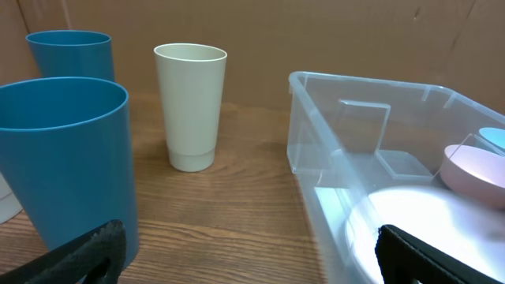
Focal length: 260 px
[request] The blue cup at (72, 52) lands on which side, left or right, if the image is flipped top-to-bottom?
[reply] left
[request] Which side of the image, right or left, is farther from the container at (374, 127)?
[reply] left
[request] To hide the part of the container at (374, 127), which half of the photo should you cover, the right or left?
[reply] right
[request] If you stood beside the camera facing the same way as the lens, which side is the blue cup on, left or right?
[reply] left
